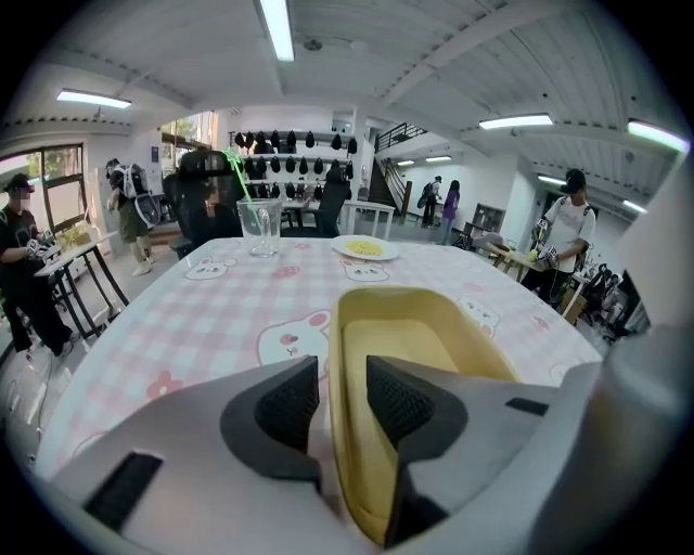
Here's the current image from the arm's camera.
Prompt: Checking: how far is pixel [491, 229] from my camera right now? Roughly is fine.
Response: I'd say 3.38 m.

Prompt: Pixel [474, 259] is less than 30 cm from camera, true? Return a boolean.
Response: false

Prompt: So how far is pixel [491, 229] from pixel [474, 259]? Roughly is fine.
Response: That's roughly 4.66 m.

